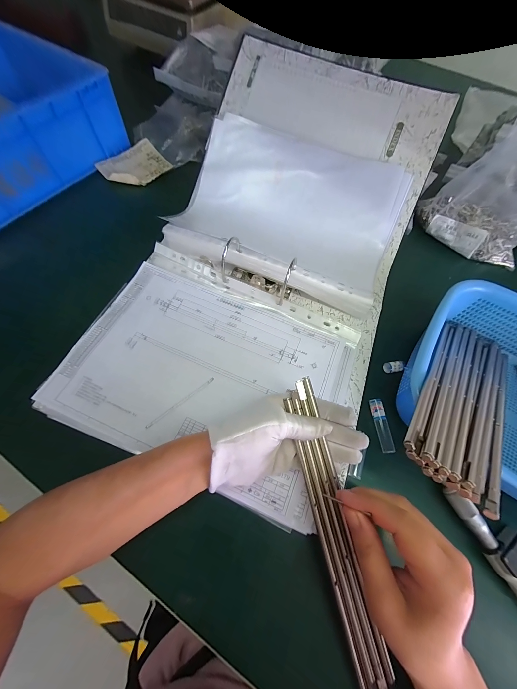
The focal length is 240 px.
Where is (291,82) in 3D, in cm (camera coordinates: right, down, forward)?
(5.1, -41.0, 37.9)

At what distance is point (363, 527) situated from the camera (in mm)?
179

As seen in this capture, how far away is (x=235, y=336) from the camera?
0.313 meters

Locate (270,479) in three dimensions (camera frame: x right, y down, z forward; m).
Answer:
(0.012, 0.138, 0.247)

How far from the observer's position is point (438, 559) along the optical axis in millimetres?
151

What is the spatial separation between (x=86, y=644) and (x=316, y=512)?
949mm

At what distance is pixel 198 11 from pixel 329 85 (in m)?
0.395

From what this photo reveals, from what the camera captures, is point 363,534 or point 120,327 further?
point 120,327

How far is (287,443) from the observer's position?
23.3cm

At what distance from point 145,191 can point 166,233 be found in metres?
0.193

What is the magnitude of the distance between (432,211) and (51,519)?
0.601 m

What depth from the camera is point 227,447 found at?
0.195m

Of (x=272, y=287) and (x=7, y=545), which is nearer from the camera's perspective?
(x=7, y=545)

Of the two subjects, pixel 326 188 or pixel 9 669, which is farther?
pixel 9 669

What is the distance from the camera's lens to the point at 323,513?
0.217 metres

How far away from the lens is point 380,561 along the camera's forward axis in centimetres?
16.8

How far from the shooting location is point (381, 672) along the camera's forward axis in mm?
193

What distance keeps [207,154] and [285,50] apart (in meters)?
0.198

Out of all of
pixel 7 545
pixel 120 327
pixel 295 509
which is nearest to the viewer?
pixel 7 545

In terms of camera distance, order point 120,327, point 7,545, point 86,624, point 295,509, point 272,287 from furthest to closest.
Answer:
point 86,624
point 272,287
point 120,327
point 295,509
point 7,545

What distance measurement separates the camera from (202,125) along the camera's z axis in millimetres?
463

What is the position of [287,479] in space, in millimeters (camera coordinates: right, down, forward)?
(30, 138, 248)

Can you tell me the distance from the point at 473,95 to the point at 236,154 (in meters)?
0.613
